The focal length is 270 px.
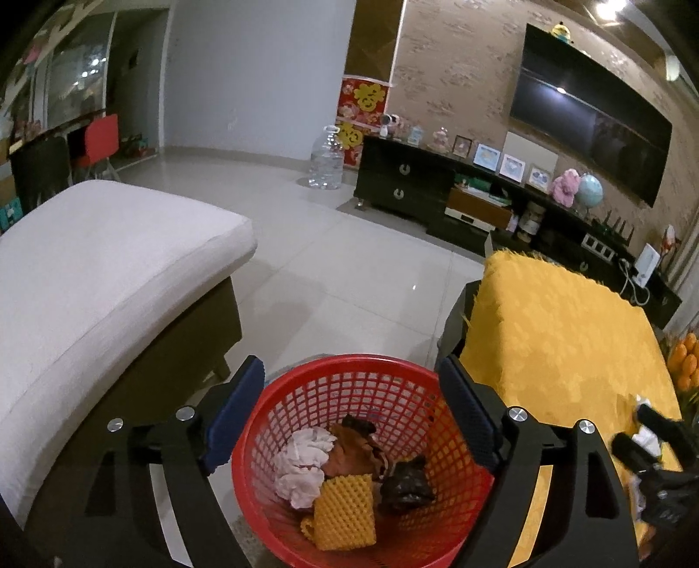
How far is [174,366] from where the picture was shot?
1.174 ft

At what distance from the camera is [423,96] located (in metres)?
1.339

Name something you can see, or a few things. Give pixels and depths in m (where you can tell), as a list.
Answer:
- black TV cabinet [437, 184]: 1.255 m
- yellow foam net [345, 511]
- brown scrap [354, 450]: 0.239 m
- dark wad [406, 485]: 0.196 m
- yellow-covered table [559, 332]: 0.334 m
- white crumpled tissue [302, 463]: 0.216 m

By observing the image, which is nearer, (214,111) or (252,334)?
(252,334)

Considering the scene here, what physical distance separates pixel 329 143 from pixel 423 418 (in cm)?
172.4

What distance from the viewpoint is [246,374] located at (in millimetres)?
94

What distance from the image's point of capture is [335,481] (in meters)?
0.212

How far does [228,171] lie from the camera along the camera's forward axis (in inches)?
73.12

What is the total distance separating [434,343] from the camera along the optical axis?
2.675 ft

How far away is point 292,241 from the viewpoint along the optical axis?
115.6 centimetres

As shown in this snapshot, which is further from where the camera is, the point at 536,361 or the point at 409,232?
the point at 409,232

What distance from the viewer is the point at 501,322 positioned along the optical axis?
1.106ft

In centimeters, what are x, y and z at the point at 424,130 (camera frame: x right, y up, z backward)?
(40.0, 86.2, -122.9)

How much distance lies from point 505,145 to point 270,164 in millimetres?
1797

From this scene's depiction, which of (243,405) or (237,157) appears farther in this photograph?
(237,157)

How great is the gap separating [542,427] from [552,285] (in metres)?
0.527

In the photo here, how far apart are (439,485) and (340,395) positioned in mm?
142

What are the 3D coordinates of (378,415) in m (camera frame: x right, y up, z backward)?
(0.032, -0.140, -0.279)
